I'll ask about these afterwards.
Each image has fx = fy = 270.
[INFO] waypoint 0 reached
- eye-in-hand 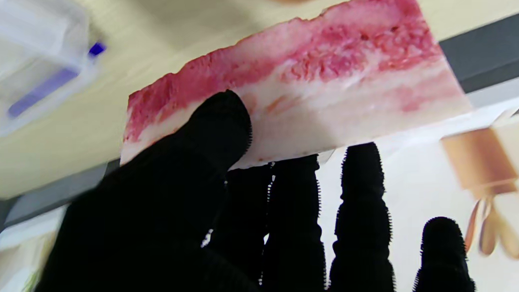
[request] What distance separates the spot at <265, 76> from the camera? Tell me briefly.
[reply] About 11.6 cm from the camera.
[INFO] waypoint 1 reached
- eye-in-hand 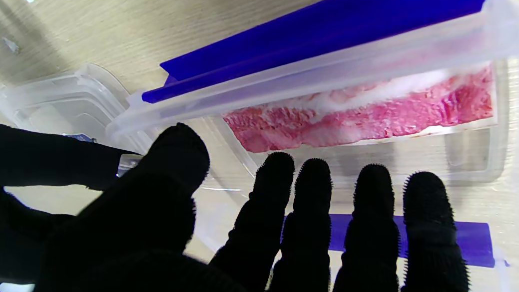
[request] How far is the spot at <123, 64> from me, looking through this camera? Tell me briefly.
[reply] Somewhere near 19.8 cm.
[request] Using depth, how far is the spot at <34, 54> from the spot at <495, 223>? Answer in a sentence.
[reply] I get 37.3 cm.
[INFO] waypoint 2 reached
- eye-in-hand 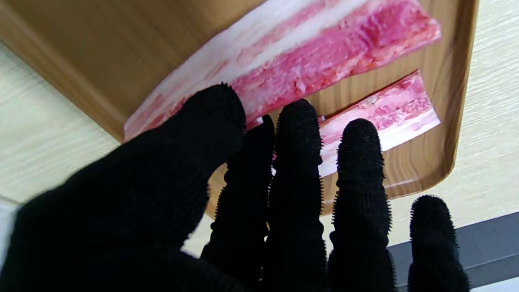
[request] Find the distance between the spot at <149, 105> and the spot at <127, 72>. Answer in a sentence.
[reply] My estimate is 2.2 cm.
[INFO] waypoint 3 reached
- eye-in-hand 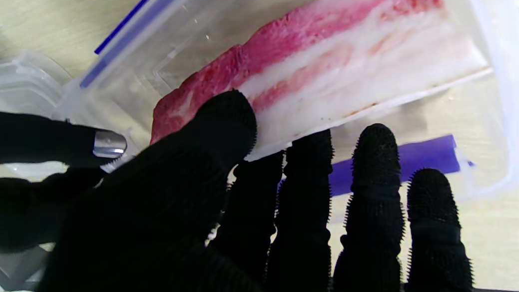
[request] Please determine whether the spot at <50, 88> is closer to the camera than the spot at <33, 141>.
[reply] No
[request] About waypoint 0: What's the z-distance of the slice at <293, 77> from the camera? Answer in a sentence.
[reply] I'd say 11.2 cm.
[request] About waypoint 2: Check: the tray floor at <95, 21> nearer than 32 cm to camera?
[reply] Yes
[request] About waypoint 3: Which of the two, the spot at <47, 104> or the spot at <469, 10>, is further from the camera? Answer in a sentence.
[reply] The spot at <47, 104>, it's more distant.
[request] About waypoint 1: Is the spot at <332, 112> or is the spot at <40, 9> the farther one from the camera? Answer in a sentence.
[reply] The spot at <40, 9> is farther.
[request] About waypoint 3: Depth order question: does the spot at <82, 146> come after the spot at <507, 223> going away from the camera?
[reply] No
